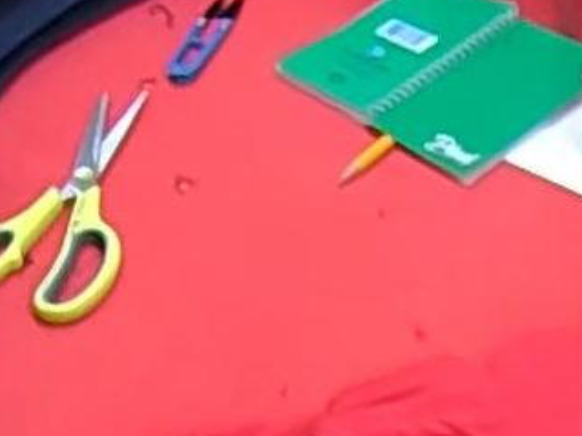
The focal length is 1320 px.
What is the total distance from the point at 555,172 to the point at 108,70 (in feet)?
0.95

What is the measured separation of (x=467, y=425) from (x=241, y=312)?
157 mm

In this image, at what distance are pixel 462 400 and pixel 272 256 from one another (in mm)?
163

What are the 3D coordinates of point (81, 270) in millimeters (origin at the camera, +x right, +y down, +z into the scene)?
(-107, 27, 674)

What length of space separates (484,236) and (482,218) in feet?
0.04

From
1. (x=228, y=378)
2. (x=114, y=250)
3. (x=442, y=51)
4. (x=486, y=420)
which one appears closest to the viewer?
(x=486, y=420)

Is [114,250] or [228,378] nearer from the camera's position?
[228,378]

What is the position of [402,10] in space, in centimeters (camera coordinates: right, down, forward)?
(7.0, -13.1, 83.3)

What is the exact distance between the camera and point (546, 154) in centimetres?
71.4

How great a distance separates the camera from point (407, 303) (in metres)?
0.65

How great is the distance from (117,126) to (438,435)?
1.069 ft

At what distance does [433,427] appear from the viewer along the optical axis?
52.9 cm

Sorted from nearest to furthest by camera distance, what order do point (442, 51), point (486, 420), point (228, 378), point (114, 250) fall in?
1. point (486, 420)
2. point (228, 378)
3. point (114, 250)
4. point (442, 51)

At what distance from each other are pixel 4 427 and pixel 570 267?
0.932 feet

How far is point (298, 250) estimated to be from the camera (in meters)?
0.68

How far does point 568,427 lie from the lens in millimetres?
528

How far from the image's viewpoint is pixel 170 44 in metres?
0.84

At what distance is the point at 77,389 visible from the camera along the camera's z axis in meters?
0.62

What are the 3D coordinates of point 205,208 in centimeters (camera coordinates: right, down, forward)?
(-4.6, -0.5, 70.5)

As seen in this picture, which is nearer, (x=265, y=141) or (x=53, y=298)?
(x=53, y=298)

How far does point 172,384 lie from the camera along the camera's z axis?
2.011ft

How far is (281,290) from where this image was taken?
0.66 meters

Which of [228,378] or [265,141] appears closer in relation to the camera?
[228,378]
